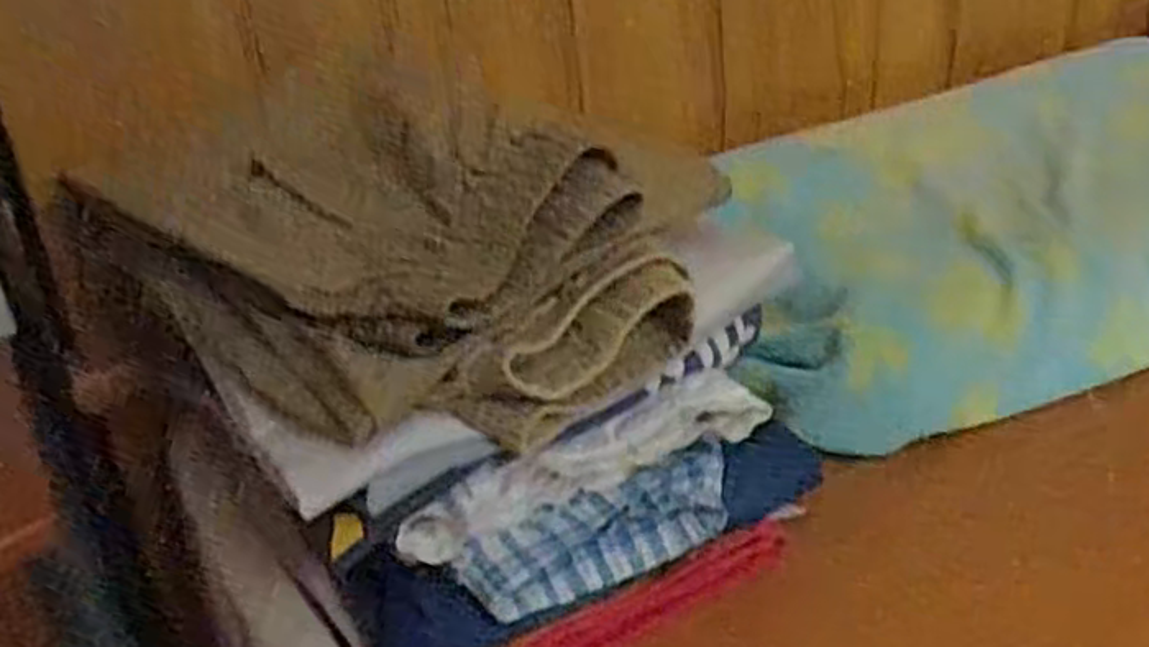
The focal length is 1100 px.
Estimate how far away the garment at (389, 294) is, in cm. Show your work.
Endpoints: (82, 245), (671, 257)
Actual span ≈ 30.2 cm
Apparent span = √((671 − 82)² + (257 − 245)²) = 589 px
Distance from the camera = focal length × actual span / apparent span = 1100 × 30.2 / 589 = 56.4 cm
